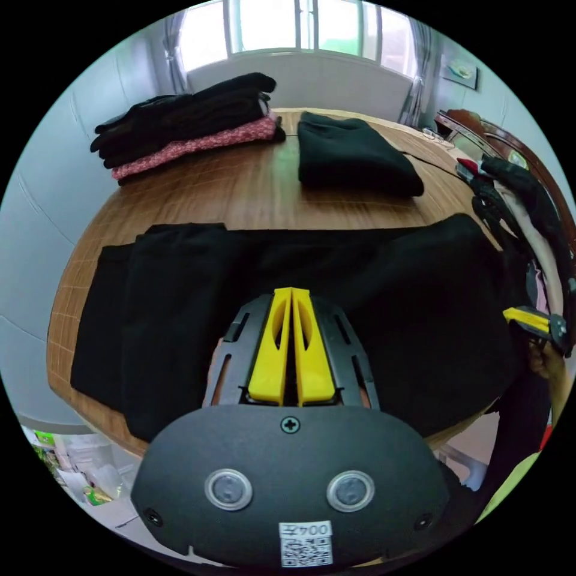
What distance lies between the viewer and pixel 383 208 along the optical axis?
0.874 ft

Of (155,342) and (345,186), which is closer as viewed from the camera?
(155,342)

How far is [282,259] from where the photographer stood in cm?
19.8

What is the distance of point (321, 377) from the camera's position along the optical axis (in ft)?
0.22

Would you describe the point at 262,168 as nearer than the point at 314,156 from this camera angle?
No

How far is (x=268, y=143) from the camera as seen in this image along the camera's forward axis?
39.2cm

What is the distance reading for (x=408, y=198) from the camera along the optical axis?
11.46 inches

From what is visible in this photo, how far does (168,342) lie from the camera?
149 millimetres

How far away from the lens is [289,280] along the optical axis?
0.19 meters

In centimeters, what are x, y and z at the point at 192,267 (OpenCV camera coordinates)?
(-11.7, -3.2, 18.3)

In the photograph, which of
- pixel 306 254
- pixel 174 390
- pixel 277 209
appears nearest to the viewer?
pixel 174 390

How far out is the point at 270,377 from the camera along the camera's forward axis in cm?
6.6

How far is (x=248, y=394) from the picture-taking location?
62 millimetres

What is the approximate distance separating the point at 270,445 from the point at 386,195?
0.41m

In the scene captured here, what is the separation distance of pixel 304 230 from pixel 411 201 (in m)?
0.29

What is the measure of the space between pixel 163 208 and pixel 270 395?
0.41 meters

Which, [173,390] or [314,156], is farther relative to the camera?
[314,156]

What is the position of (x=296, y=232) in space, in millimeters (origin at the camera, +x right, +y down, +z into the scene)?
(9, -81, 217)

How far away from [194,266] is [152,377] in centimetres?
13.7

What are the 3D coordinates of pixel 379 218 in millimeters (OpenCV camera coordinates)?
(156, -130, 254)

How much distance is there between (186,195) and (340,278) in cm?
35.5

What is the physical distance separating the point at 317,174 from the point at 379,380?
31.7 cm

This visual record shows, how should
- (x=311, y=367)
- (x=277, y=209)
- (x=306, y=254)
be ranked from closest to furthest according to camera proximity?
1. (x=311, y=367)
2. (x=306, y=254)
3. (x=277, y=209)
